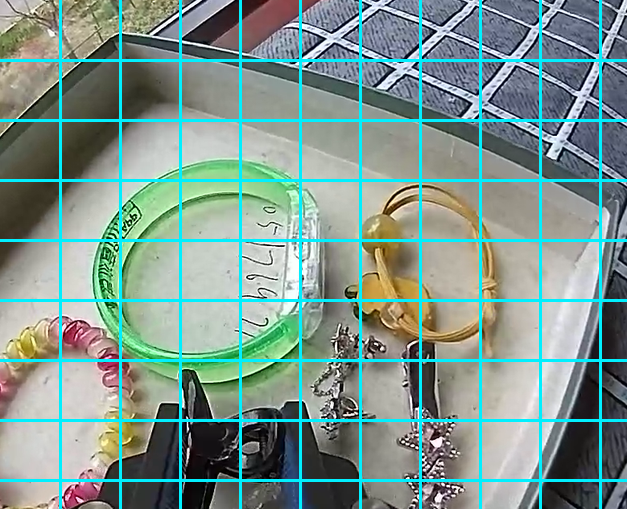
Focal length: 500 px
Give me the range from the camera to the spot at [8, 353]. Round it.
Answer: 14cm.
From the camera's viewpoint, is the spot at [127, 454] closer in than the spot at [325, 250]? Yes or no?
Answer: Yes.
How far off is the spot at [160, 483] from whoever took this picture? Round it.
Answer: 8cm.
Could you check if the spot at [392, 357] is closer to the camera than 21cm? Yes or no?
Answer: Yes.
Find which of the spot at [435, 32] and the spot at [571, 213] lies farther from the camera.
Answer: The spot at [435, 32].
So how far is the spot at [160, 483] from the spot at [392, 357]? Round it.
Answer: 8cm.
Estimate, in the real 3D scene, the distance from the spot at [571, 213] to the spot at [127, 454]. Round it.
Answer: 15cm.
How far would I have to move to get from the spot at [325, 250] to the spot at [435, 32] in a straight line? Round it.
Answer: 15cm.
